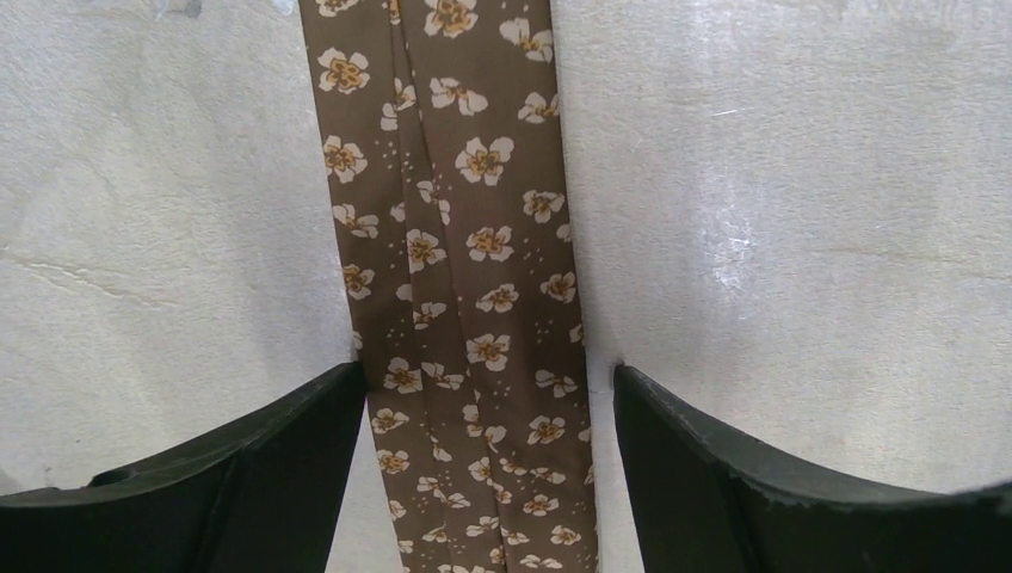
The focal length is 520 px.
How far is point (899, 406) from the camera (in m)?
0.157
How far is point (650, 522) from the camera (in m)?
0.108
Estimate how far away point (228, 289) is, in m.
0.142
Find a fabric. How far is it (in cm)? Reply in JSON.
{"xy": [433, 71], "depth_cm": 11.4}
